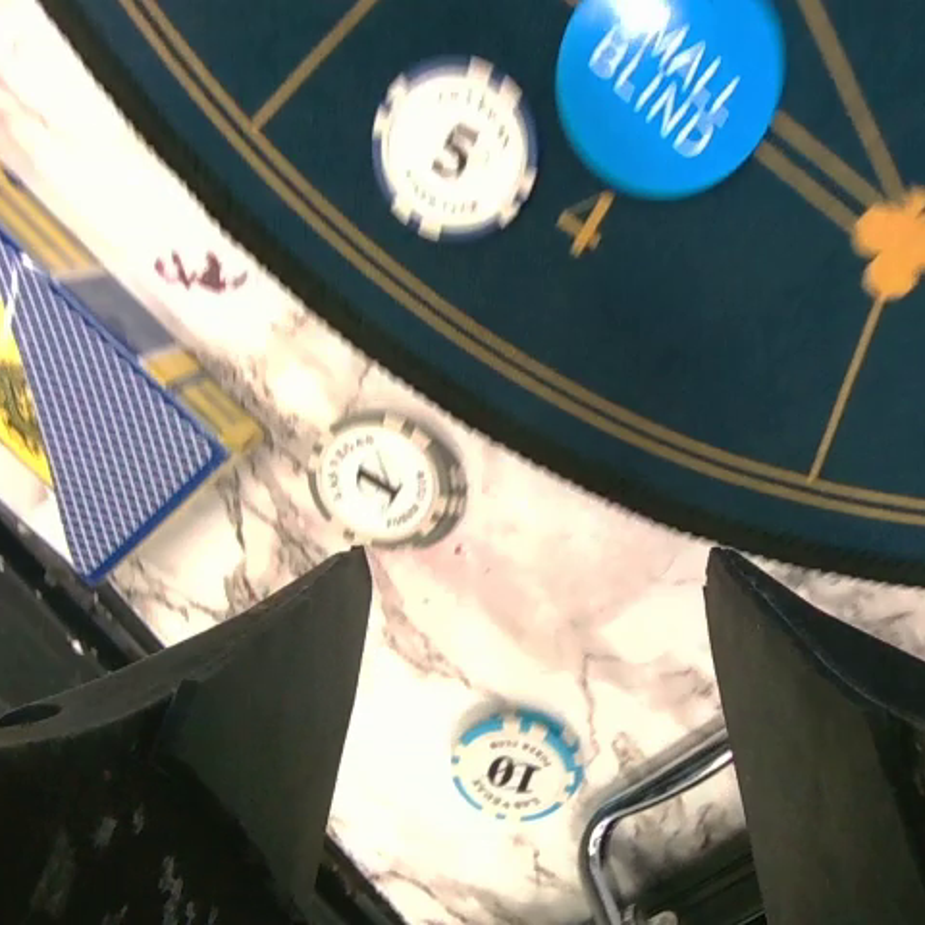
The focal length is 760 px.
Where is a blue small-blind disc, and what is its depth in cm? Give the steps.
Pixel: (667, 85)
Edge pixels: (557, 100), (777, 100)
Apparent span = 777 − 557 = 220 px
Real span ≈ 4.9 cm
Distance from the camera = focal length × real span / apparent span = 760 × 4.9 / 220 = 16.9 cm
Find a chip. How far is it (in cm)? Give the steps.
Pixel: (453, 124)
Edge pixels: (449, 57), (461, 238)
Apparent span = √((461 − 449)² + (238 − 57)²) = 181 px
Real span ≈ 4.1 cm
Distance from the camera = focal length × real span / apparent span = 760 × 4.1 / 181 = 17.2 cm
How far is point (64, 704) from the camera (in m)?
0.078
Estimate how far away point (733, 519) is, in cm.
21.1
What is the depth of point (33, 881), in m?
0.059
